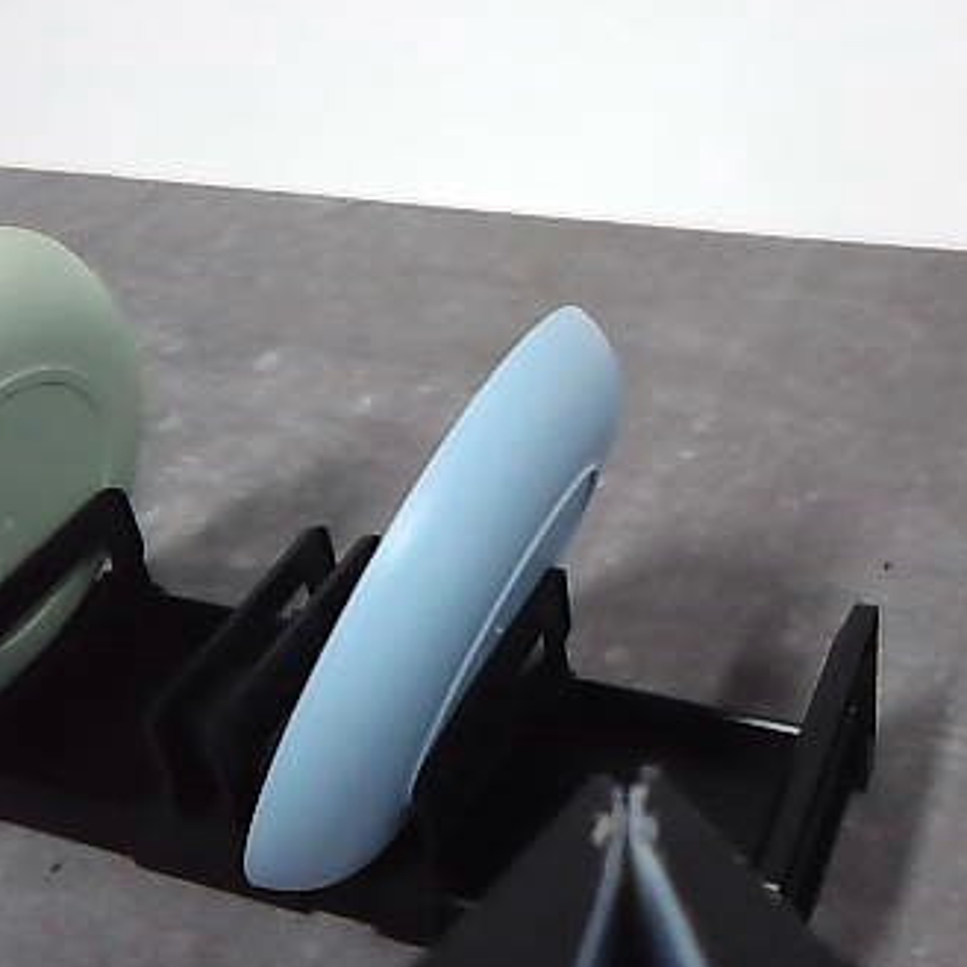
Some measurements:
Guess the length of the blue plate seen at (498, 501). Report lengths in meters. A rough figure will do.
0.18m
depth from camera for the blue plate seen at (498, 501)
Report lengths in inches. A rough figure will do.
13in
